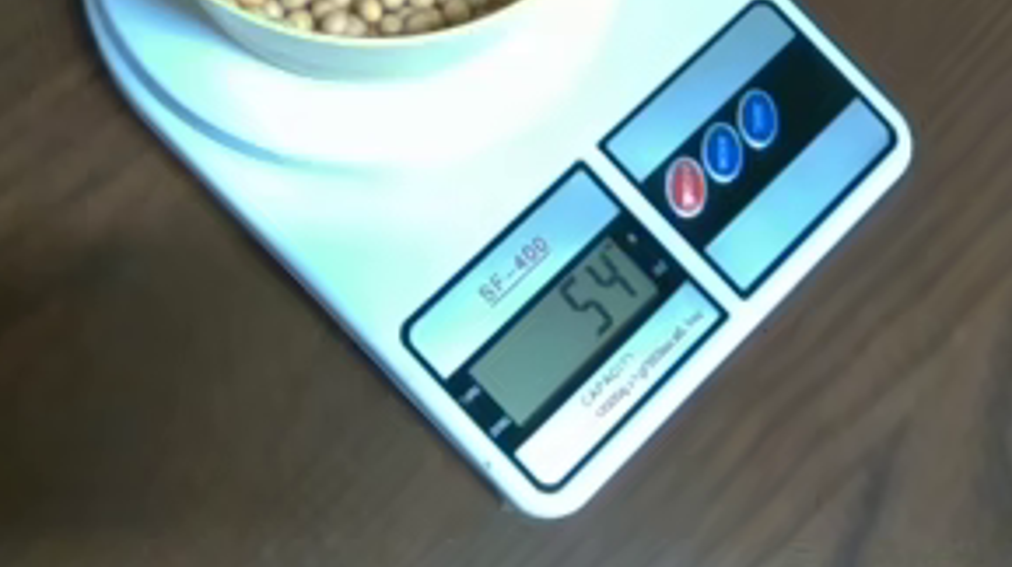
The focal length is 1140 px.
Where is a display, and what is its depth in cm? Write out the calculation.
Position in the image: (583, 313)
Endpoints: (497, 400), (633, 264)
Span in pixels = √((633 − 497)² + (400 − 264)²) = 192 px
Physical span ≈ 5.0 cm
Distance from the camera = focal length × physical span ÷ span in pixels = 1140 × 5.0 ÷ 192 = 29.7 cm
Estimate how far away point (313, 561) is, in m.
0.281
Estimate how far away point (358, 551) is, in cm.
28.2
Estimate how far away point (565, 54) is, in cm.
28.8
